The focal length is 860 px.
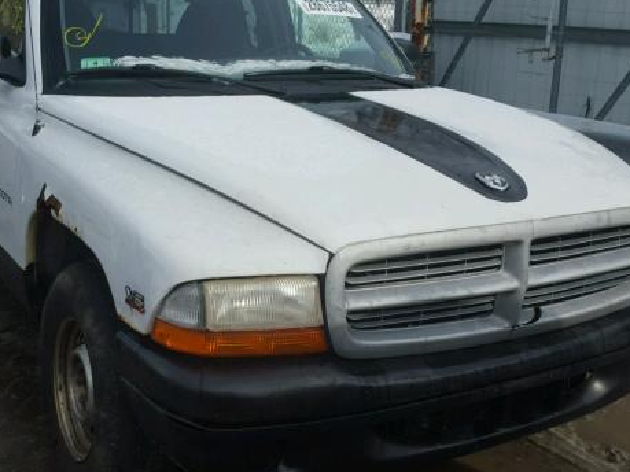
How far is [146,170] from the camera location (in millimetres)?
2569

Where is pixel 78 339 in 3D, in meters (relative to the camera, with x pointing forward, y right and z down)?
(2.75, -0.76, 0.34)

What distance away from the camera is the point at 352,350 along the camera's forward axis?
2.22 m

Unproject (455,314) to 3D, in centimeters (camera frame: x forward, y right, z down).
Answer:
(239, 39, 22)

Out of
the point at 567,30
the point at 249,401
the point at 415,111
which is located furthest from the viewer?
the point at 567,30

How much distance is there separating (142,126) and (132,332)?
0.77 meters

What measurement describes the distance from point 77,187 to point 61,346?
1.86ft

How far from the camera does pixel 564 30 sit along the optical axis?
340 inches

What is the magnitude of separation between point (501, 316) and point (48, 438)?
1.84 meters

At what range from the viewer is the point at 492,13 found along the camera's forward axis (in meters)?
9.81

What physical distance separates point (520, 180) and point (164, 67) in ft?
4.93

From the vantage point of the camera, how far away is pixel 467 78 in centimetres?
1030

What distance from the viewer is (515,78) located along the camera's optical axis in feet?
31.6

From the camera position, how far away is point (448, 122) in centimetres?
312

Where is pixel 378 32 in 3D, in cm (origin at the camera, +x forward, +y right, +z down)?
(425, 31, -101)

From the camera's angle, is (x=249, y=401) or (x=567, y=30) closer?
(x=249, y=401)

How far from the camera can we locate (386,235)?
223 cm

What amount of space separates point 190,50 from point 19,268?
1.11 metres

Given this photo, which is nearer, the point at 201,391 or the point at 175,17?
the point at 201,391

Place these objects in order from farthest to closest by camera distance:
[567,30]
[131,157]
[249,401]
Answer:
[567,30] > [131,157] > [249,401]

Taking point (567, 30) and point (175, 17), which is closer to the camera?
point (175, 17)

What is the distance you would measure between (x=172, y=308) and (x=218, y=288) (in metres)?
0.13

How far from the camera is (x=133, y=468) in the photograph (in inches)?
101
